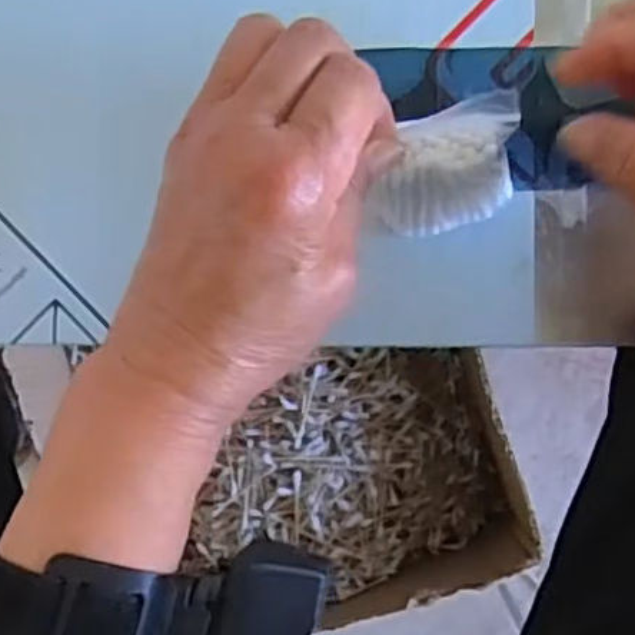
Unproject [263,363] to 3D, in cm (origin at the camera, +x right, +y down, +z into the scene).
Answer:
(-1.6, 1.4, 27.0)

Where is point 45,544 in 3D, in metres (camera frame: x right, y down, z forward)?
(-0.077, 0.064, 0.251)

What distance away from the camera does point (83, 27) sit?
1.264 ft

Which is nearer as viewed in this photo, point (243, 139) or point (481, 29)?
point (243, 139)

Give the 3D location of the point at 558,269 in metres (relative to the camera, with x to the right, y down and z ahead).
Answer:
(0.101, -0.020, 0.370)

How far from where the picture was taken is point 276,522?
727 mm

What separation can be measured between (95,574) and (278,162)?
0.124 metres

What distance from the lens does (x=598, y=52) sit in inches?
10.71

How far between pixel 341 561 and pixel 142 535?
49.5 cm

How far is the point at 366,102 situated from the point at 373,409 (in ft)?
1.684

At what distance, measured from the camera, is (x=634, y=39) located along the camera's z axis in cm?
26.2

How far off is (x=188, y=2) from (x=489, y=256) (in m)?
0.170

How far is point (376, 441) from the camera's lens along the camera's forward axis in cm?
74.5

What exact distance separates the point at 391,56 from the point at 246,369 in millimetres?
177

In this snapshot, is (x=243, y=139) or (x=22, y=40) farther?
(x=22, y=40)

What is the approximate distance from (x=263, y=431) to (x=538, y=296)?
400 millimetres

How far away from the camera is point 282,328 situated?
26.4 cm

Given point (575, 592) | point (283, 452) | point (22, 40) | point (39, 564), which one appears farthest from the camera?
point (283, 452)

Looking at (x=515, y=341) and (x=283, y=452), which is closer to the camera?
(x=515, y=341)

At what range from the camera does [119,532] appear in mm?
250

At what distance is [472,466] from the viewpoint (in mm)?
769

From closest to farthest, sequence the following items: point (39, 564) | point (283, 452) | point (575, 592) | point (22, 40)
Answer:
point (39, 564)
point (575, 592)
point (22, 40)
point (283, 452)

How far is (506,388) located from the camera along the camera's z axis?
0.834 metres
